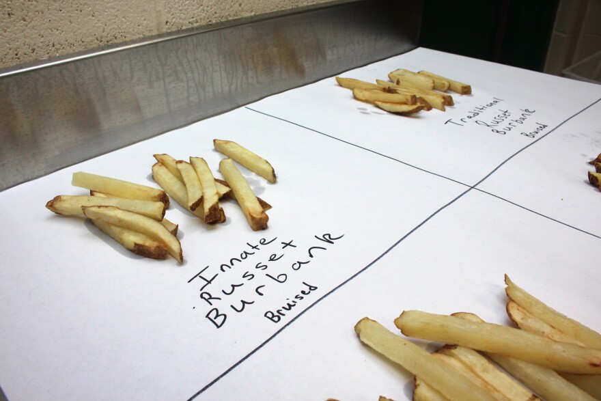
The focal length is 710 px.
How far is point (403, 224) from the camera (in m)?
0.540
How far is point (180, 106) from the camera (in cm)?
70.3
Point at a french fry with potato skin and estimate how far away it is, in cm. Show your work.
Pixel: (115, 201)
Edge pixels: (47, 203), (163, 208)
Size in pixels = √((163 - 47)² + (208 - 203)²) = 116 px
Actual size ≈ 8.6 cm
Depth = focal length × actual size / size in pixels = 710 × 8.6 / 116 = 52.6 cm
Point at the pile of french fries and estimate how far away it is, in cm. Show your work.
Pixel: (152, 203)
Edge pixels: (50, 209), (275, 178)
Size in pixels = √((275 - 50)² + (209 - 178)²) = 227 px
Actual size ≈ 17.0 cm
Depth = focal length × actual size / size in pixels = 710 × 17.0 / 227 = 53.2 cm
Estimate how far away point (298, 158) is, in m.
0.640
